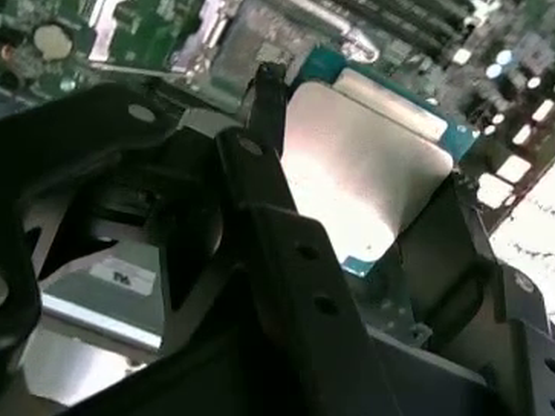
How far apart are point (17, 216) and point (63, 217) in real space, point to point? 2.2 cm.
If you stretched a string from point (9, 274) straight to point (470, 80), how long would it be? 32.4 cm.
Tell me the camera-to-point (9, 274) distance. 6.8 cm.
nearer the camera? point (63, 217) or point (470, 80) Point (63, 217).
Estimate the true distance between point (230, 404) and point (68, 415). 1.8 cm.
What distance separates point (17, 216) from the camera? 7.6 cm.
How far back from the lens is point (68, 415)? 6.3 cm.
